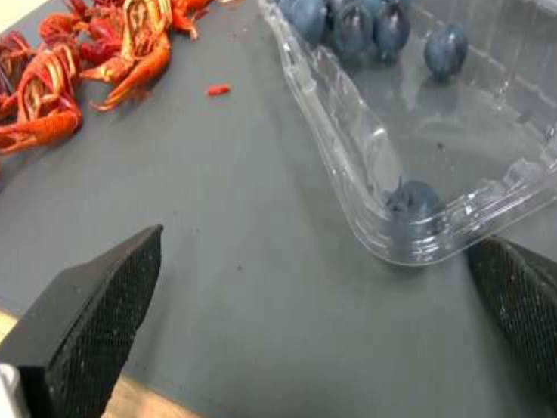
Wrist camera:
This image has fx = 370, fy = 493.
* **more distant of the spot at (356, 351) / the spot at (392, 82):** The spot at (392, 82).
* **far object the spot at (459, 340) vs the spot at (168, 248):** The spot at (168, 248).
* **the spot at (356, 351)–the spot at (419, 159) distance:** 0.071 metres.
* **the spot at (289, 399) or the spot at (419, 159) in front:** The spot at (289, 399).
